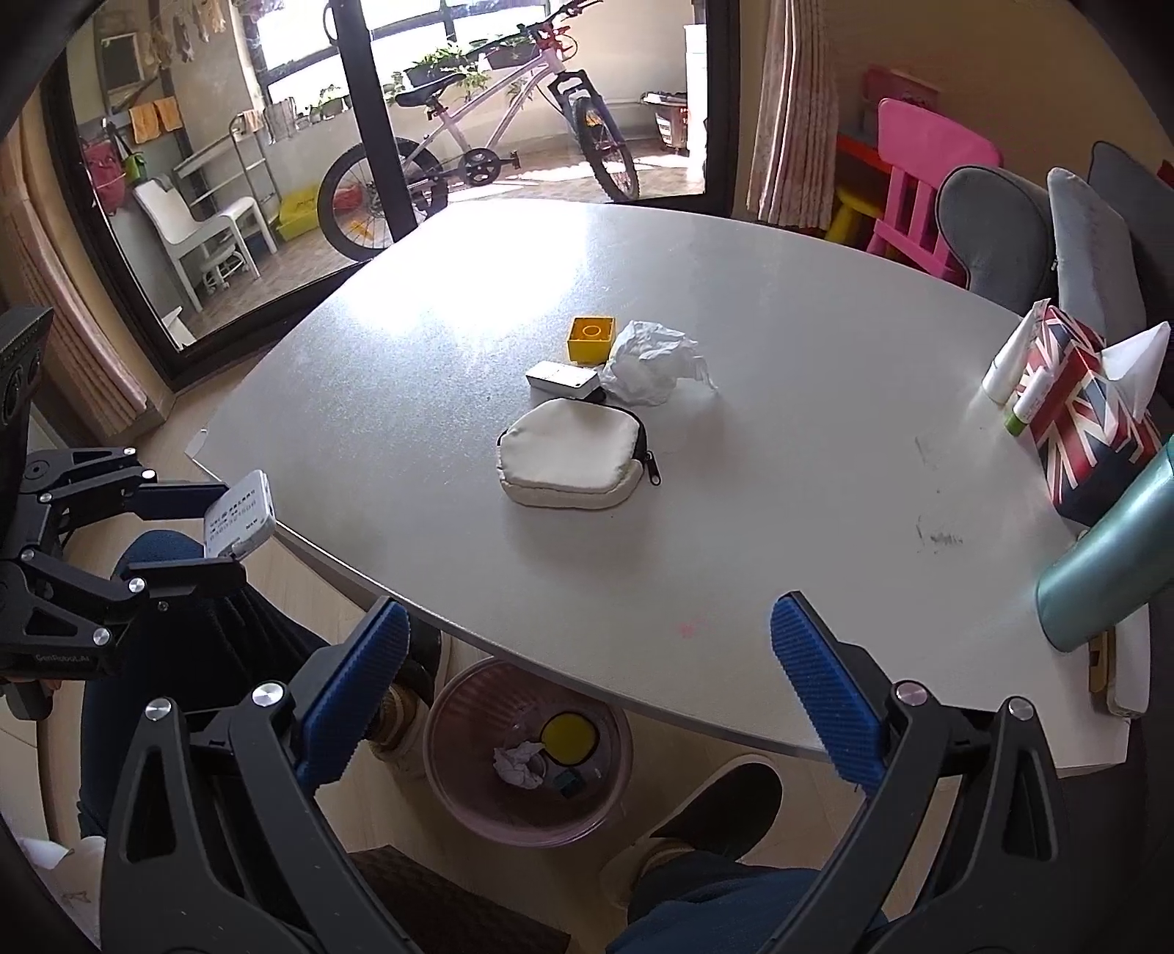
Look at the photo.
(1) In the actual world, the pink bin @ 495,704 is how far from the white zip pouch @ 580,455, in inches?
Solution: 15.8 inches
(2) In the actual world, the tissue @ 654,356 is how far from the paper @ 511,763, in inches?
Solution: 20.5 inches
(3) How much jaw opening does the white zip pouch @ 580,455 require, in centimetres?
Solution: 9.1 centimetres
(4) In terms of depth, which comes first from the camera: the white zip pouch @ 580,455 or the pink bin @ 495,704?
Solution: the white zip pouch
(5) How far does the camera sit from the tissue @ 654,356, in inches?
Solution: 10.9 inches
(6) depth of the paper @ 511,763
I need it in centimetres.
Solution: 49.6 centimetres
